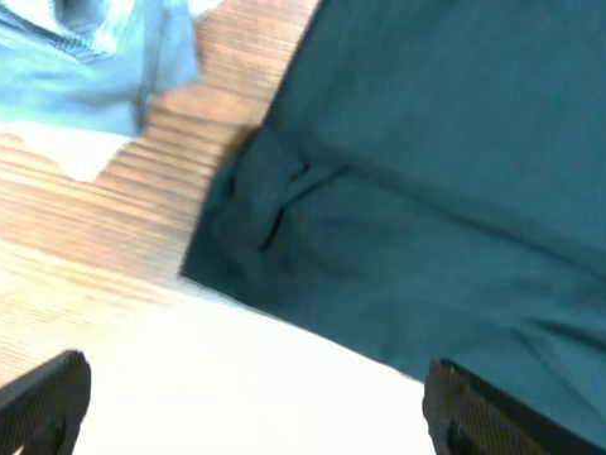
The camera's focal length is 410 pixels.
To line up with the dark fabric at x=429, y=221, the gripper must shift right.
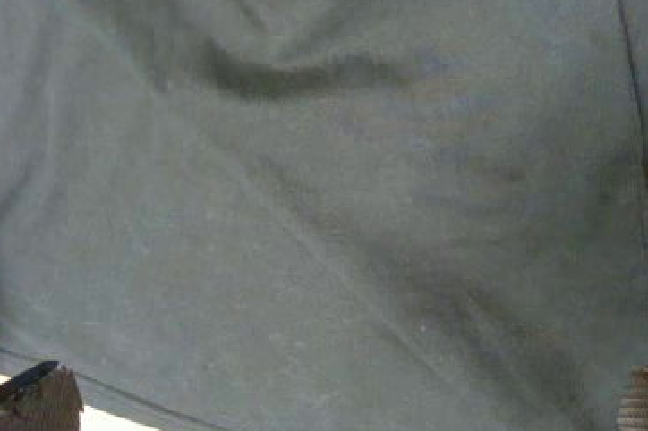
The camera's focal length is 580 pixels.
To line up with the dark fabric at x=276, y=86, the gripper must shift left.
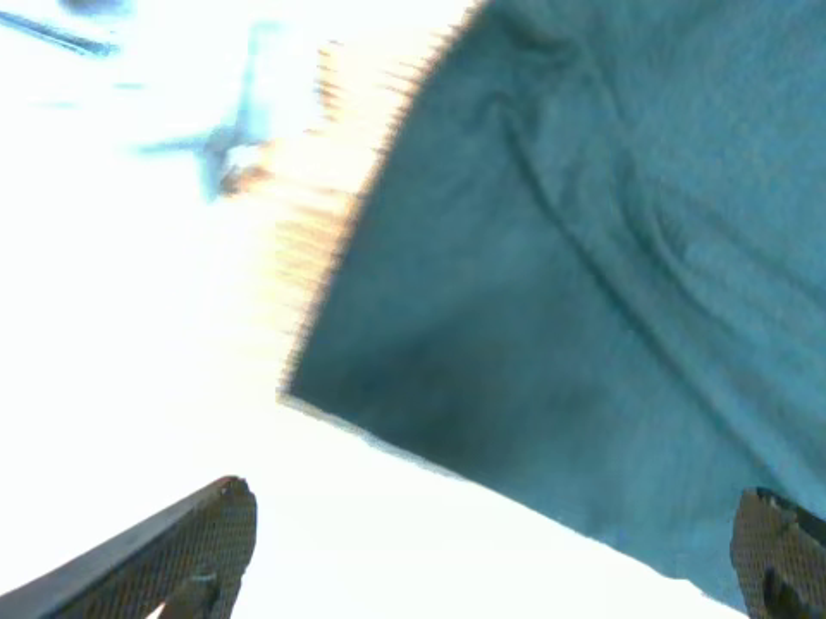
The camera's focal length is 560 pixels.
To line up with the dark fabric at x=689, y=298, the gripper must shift right.
